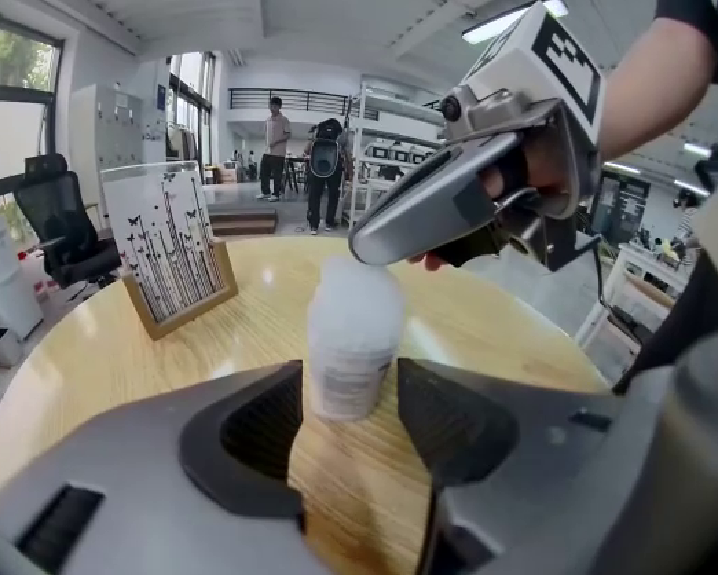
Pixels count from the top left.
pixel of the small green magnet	not in view
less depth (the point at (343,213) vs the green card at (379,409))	not visible
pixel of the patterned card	(173,253)
